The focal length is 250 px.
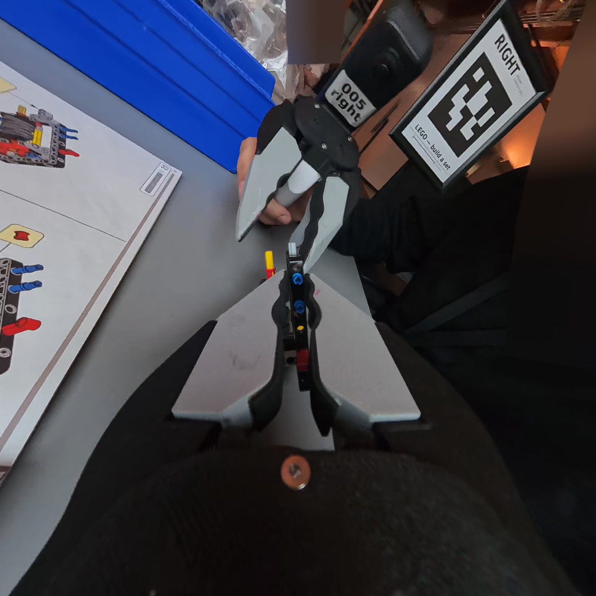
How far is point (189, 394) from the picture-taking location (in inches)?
2.71

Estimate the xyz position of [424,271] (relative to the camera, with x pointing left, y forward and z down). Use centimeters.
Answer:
(-17.8, 35.1, -3.7)

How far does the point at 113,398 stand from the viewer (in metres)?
0.121

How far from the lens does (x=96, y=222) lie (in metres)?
0.167

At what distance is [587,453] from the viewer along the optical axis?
0.190 meters

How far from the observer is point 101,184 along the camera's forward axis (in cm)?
18.7

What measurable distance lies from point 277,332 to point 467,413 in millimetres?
61

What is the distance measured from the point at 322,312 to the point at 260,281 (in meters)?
0.129

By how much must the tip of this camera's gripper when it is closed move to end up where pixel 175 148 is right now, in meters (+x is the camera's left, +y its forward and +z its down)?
(0.141, 0.137, -0.158)

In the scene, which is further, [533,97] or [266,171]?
[533,97]

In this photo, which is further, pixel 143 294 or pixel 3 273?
pixel 143 294

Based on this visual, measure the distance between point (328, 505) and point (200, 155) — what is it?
373 mm

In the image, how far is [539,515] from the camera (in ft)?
0.648

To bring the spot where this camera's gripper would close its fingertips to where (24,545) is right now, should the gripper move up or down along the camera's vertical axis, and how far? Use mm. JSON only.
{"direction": "down", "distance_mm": 98}

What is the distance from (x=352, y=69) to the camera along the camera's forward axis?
18.6 cm

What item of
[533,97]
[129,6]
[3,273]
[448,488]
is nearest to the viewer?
[448,488]

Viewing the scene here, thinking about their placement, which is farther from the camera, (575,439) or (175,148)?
(175,148)

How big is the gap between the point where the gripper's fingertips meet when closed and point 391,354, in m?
0.084

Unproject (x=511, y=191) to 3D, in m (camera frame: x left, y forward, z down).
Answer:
(-0.258, 0.303, -0.129)

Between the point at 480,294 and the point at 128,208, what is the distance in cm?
34.7

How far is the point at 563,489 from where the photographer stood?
0.194 meters

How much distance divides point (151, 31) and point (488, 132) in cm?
78.4

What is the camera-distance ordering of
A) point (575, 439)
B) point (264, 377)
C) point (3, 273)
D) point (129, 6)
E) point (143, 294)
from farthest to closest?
1. point (129, 6)
2. point (575, 439)
3. point (143, 294)
4. point (3, 273)
5. point (264, 377)

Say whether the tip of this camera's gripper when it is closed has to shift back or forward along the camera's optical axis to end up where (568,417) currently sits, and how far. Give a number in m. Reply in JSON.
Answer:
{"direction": "forward", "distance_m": 0.050}

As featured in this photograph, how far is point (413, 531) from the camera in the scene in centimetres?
4.3

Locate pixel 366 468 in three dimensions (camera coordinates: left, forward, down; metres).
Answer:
(-0.014, 0.050, 0.034)

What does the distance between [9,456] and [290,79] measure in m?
0.681
